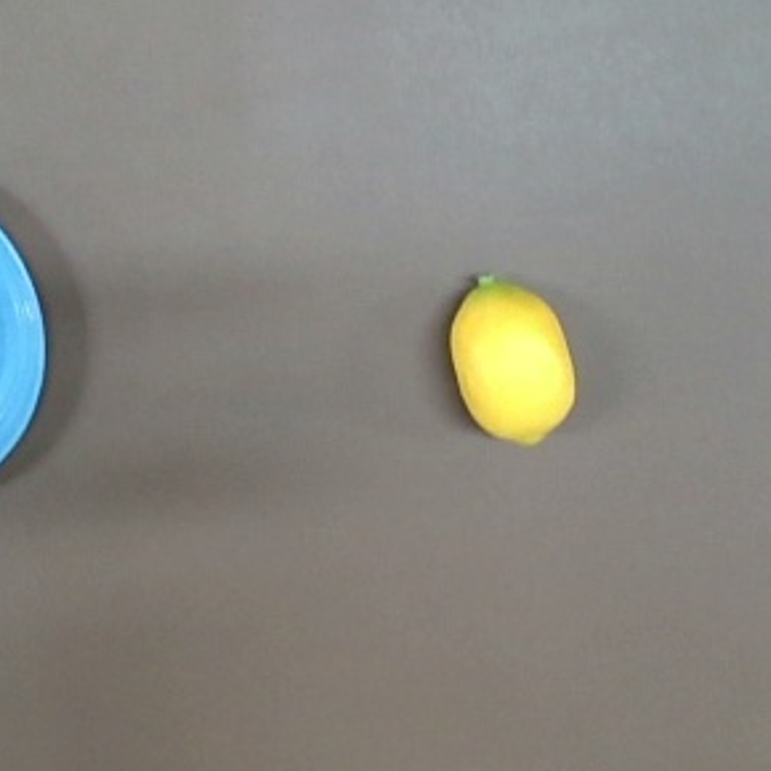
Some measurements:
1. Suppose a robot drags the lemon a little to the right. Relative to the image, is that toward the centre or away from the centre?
Away from the centre
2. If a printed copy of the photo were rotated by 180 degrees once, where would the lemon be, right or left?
Left
